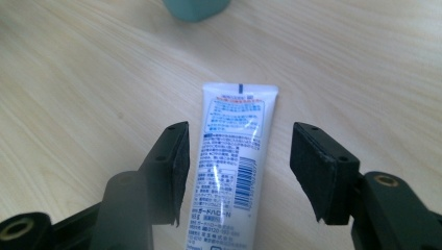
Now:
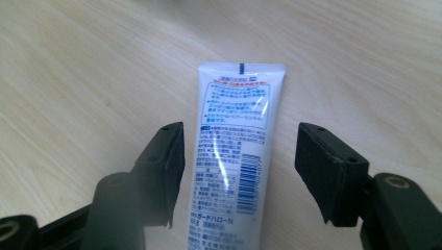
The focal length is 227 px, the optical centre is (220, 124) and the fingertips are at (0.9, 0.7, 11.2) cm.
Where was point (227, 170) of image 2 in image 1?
[226, 170]
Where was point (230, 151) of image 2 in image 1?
[229, 154]
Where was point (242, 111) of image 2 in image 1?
[240, 122]
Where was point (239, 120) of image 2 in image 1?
[237, 129]
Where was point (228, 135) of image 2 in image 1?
[228, 141]
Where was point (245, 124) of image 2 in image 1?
[243, 132]
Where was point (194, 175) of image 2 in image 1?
[196, 175]
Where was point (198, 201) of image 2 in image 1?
[199, 198]
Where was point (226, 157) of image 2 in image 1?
[226, 159]
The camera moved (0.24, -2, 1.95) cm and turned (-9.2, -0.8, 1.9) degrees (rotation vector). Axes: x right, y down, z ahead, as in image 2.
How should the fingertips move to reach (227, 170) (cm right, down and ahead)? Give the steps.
Same point in image 1: (226, 170)
Lens distortion: small
Corrected for the turn = (226, 170) rotated by (9.2, 0.8, -1.9) degrees = (230, 133)
Disparity in y = 133 − 170 = -37 px
Pixels from centre = 133 − 124 = 9 px
Depth = (focal length × move down − pixels from centre × move ahead) ÷ disparity = (227 × (-2) − 9 × 1.95) ÷ (-37) = (-454 − 17.55) ÷ (-37) = -471.55 ÷ (-37) = 12.7 cm
Right of the camera = (x − centre x) × depth ÷ focal length = (227 − 220) × 12.7 ÷ 227 = 0.4 cm
Down from the camera = (y − centre y) × depth ÷ focal length = (170 − 124) × 12.7 ÷ 227 = 2.6 cm
Offset = (right, down, depth) − fingertips = (0.4, 2.6, 12.7) − (0.9, 0.7, 11.2) = (-0.5, 1.9, 1.5) cm
Between the fingers? no
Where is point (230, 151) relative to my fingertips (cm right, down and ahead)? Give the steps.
Same point in image 1: (229, 154)
Lens distortion: small
Corrected for the turn = (229, 154) rotated by (9.2, 0.8, -1.9) degrees = (232, 117)
Disparity in y = 117 − 151 = -34 px
Pixels from centre = 117 − 124 = -7 px
Depth = (focal length × move down − pixels from centre × move ahead) ÷ disparity = (227 × (-2) − (-7) × 1.95) ÷ (-34) = (-454 − (-13.65)) ÷ (-34) = -440.35 ÷ (-34) = 13.0 cm
Right of the camera = (x − centre x) × depth ÷ focal length = (230 − 220) × 13.0 ÷ 227 = 0.6 cm
Down from the camera = (y − centre y) × depth ÷ focal length = (151 − 124) × 13.0 ÷ 227 = 1.5 cm
Offset = (right, down, depth) − fingertips = (0.6, 1.5, 13.0) − (0.9, 0.7, 11.2) = (-0.3, 0.8, 1.8) cm
Between the fingers? maybe
